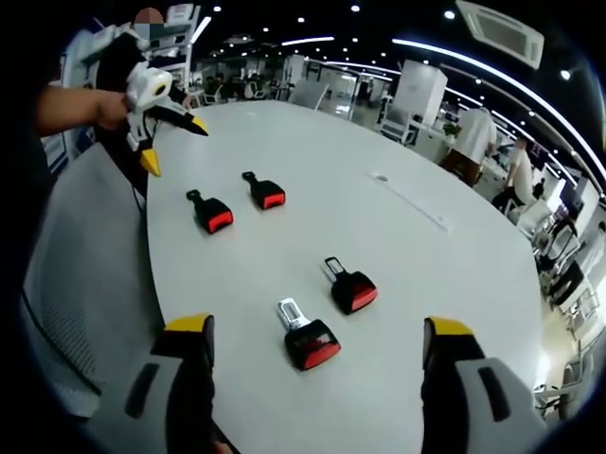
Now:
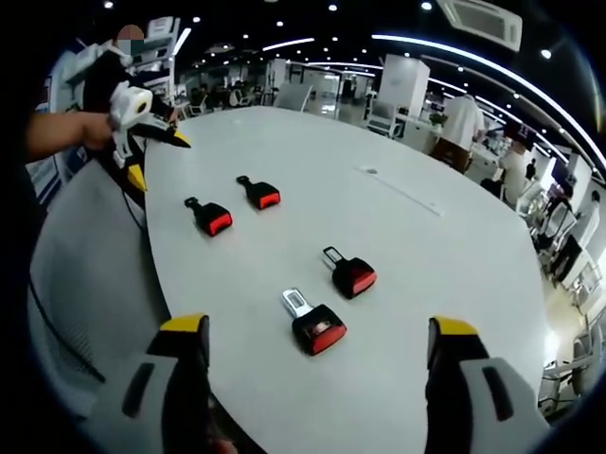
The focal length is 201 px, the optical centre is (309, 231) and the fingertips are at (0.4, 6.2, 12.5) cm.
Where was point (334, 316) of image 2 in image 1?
[329, 333]
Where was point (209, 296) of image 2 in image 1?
[204, 297]
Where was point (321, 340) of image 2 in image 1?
[313, 356]
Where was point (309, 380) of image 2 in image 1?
[299, 395]
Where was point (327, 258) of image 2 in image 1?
[327, 269]
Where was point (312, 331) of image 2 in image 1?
[306, 346]
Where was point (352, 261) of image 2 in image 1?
[354, 275]
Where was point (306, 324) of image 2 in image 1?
[299, 338]
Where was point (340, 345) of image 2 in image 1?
[333, 362]
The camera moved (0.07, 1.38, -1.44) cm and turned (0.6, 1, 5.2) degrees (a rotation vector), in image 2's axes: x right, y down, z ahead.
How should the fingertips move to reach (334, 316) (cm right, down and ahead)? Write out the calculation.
In image 1: (329, 333)
Lens distortion: too large to triangulate
Depth ≈ 20.6 cm
Right of the camera ≈ 2.8 cm
Down from the camera ≈ 9.4 cm
From the fingertips = (right, down, depth) - fingertips = (2.8, 9.4, 20.6) - (0.4, 6.2, 12.5) = (2.4, 3.2, 8.1) cm
Would closing now pinch that exact spot? no
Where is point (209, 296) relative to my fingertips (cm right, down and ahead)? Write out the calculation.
In image 1: (204, 297)
Lens distortion: too large to triangulate
Depth ≈ 23.0 cm
Right of the camera ≈ -13.1 cm
Down from the camera ≈ 8.5 cm
From the fingertips = (right, down, depth) - fingertips = (-13.1, 8.5, 23.0) - (0.4, 6.2, 12.5) = (-13.5, 2.3, 10.5) cm
Would closing now pinch that exact spot? no
